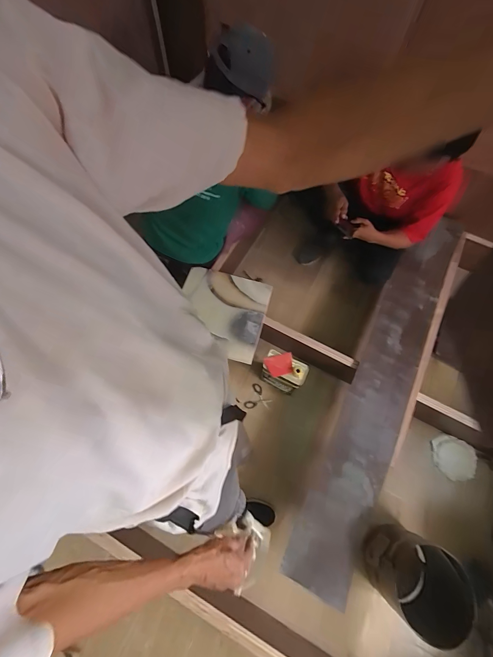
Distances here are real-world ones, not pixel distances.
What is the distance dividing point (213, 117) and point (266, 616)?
4.710ft

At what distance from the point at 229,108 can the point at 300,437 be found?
116.7 cm

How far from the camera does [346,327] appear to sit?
5.013 feet

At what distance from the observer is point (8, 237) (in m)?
0.15

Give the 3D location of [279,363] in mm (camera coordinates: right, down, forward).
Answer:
(136, 133, 1188)

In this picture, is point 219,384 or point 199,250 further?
point 199,250

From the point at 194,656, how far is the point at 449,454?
1230 mm

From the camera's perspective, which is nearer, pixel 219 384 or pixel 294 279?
pixel 219 384

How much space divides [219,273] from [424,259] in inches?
38.66

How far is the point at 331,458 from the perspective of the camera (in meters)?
1.11

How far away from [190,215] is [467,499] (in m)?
1.58

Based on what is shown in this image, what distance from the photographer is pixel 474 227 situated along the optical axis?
1503 mm

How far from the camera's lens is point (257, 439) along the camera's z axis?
1.27m

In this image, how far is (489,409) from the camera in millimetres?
1035

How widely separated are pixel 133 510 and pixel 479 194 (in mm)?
1858

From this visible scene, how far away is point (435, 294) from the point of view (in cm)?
133.2

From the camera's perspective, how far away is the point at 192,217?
1.09 metres

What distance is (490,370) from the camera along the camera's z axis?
1021 mm

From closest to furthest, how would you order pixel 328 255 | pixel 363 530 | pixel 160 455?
pixel 160 455 < pixel 363 530 < pixel 328 255

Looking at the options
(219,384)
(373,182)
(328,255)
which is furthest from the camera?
(328,255)

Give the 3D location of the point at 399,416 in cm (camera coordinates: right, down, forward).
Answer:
(57.4, 32.0, 109.9)

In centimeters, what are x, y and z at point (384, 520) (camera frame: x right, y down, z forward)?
(54.3, 74.0, 117.7)

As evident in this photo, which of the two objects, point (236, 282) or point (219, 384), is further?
point (236, 282)
